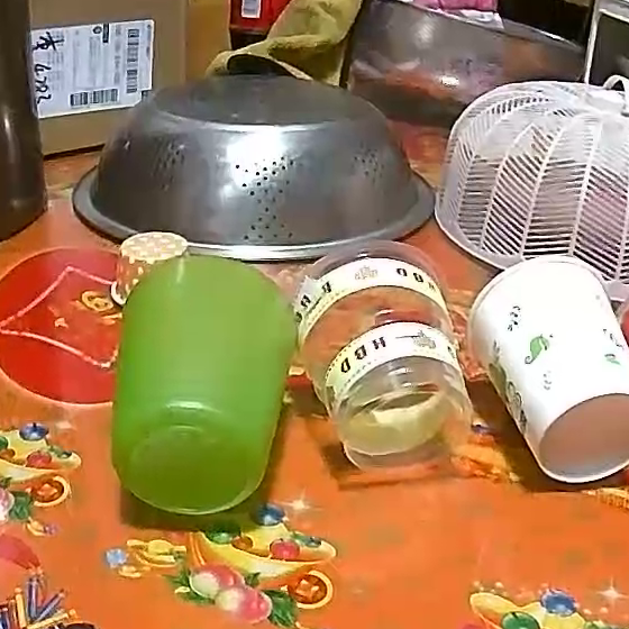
To reach the green cup at (x=209, y=328), the white paper cup at (x=546, y=338) would have to move horizontally in the image, toward the left.
The side of the image the white paper cup at (x=546, y=338) must move toward to reach the steel colander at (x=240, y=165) is the left.
Vertical direction of the white paper cup at (x=546, y=338) from the steel colander in the frame: down
